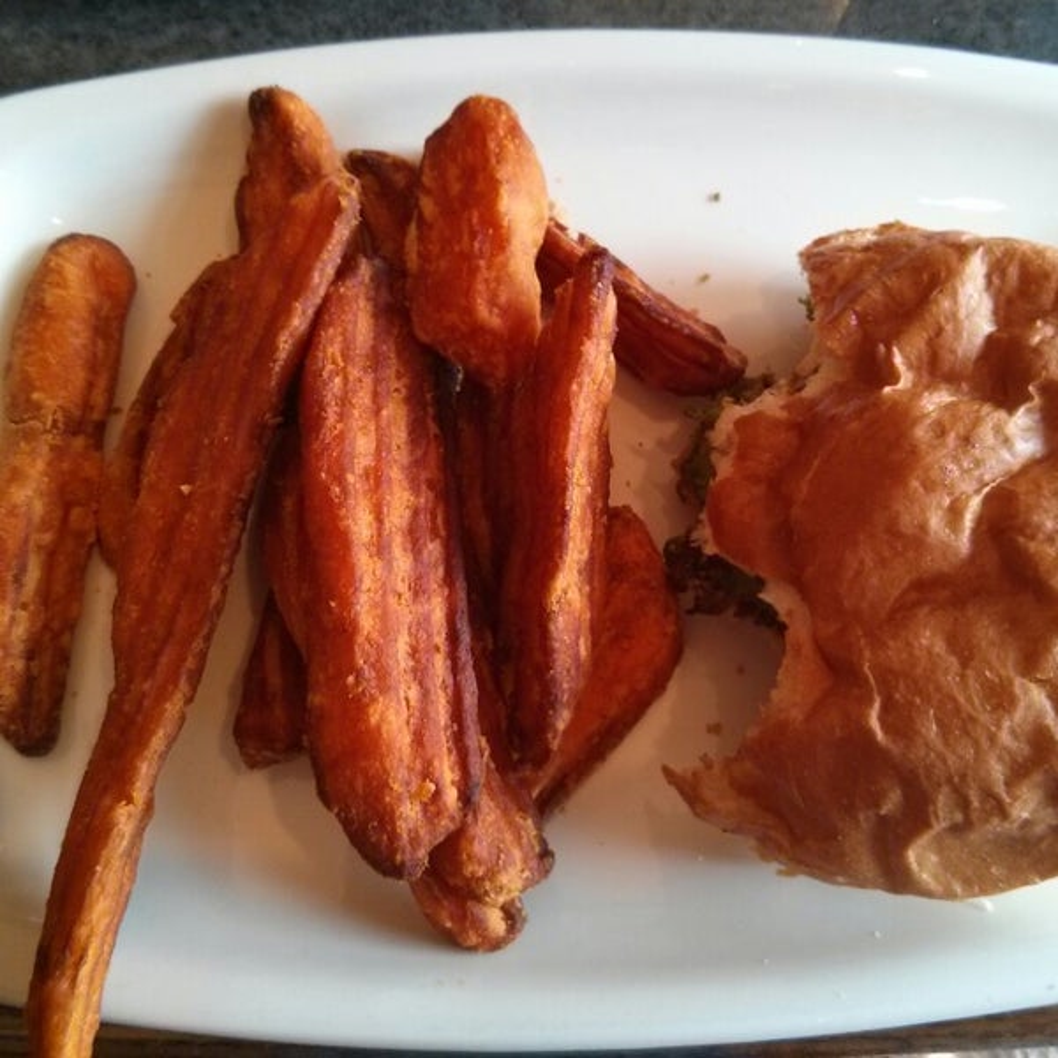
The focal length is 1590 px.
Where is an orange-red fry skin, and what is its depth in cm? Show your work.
Position in the image: (182, 582)
Opposite edges: (41, 1048), (323, 180)
Apparent span = √((323 - 41)² + (1048 - 180)²) = 913 px
Actual span ≈ 14.8 cm
Distance from the camera = focal length · actual span / apparent span = 1590 · 14.8 / 913 = 25.8 cm
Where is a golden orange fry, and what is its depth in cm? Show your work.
Position in the image: (383, 586)
Opposite edges: (362, 258), (404, 877)
Apparent span = √((404 - 362)² + (877 - 258)²) = 620 px
Actual span ≈ 9.8 cm
Distance from the camera = focal length · actual span / apparent span = 1590 · 9.8 / 620 = 25.1 cm
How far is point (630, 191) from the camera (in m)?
0.314
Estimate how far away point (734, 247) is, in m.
0.315
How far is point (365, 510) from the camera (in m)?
0.250
